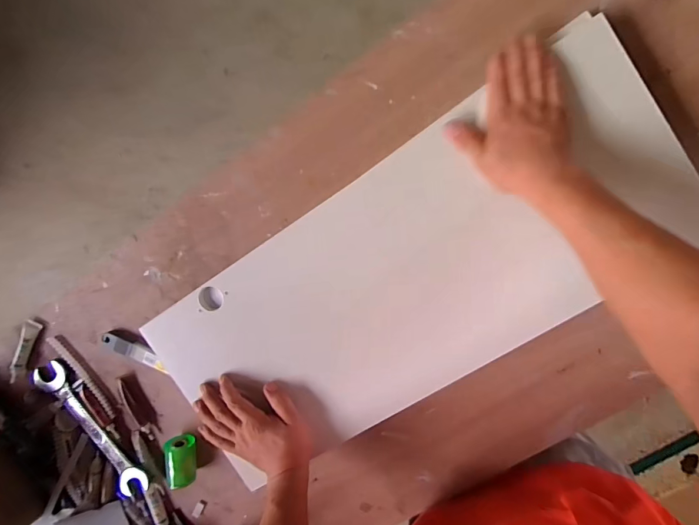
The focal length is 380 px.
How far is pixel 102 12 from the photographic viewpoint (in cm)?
122.4

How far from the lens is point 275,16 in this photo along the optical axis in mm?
1214

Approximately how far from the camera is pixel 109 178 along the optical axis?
137.0cm

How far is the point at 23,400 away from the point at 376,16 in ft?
4.310

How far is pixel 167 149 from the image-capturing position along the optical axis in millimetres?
1231

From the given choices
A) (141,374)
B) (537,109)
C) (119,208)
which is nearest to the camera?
(537,109)

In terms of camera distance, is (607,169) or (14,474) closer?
(607,169)

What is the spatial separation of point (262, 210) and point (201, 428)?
32.6 cm

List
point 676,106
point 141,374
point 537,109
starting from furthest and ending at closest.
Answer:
point 141,374
point 676,106
point 537,109

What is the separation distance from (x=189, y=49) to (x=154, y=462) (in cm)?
119.0

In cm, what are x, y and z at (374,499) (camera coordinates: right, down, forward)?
(3.9, 36.7, 59.0)

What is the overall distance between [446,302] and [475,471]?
269 mm

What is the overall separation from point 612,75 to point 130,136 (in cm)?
144.1

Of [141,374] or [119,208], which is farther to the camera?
[119,208]

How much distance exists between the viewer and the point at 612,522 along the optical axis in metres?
0.442

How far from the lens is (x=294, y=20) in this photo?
121.4cm

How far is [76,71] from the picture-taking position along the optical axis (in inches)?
49.56

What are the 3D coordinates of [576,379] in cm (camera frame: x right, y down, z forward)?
(31.0, 16.1, 52.2)

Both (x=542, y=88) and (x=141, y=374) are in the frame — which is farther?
(x=141, y=374)

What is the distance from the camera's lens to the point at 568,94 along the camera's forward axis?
0.430 meters

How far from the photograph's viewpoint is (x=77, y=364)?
0.611 metres

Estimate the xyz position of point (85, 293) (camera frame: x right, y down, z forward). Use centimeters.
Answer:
(-42.1, 4.9, 60.8)

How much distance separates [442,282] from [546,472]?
314 mm
